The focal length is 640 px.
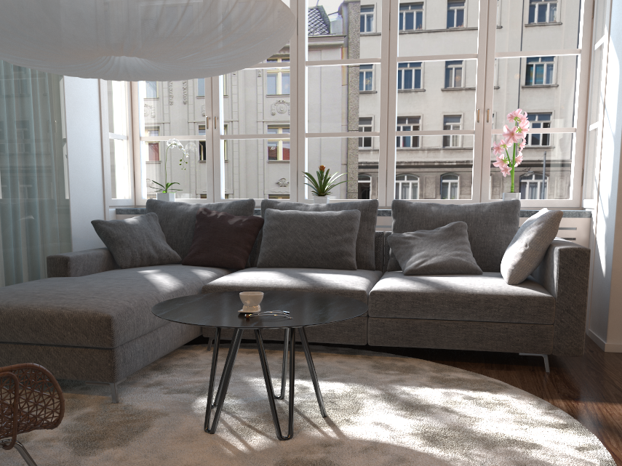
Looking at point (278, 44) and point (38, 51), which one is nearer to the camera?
point (38, 51)

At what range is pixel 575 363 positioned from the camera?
3497mm

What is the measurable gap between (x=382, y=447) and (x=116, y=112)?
1512 inches

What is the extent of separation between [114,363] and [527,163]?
55.9 m

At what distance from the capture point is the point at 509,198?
455 cm

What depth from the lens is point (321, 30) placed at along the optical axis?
60267 mm

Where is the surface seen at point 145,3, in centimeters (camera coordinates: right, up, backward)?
(-55, 75, -220)

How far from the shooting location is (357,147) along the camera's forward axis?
2355 inches

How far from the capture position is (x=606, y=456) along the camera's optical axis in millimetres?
2186

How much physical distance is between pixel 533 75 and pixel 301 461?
57194 millimetres

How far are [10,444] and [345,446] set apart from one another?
1.11 meters

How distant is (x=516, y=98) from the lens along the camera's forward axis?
55.3m

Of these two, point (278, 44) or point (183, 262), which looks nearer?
point (278, 44)

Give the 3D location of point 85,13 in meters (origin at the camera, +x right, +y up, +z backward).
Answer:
(-0.75, 0.73, -2.21)

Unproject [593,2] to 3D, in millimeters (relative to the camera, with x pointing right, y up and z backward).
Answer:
(1920, 1560, -4577)

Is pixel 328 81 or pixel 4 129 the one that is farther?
pixel 328 81

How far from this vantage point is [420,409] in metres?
2.67

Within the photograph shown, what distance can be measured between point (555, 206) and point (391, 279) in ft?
5.53

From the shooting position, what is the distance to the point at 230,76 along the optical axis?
6313cm

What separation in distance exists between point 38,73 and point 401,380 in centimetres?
293

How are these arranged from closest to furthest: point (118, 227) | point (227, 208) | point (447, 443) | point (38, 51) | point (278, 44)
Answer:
point (447, 443)
point (38, 51)
point (278, 44)
point (118, 227)
point (227, 208)

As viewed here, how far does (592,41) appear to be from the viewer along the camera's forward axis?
457 centimetres

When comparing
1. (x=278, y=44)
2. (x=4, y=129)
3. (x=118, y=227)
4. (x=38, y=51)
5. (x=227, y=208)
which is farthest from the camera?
(x=227, y=208)
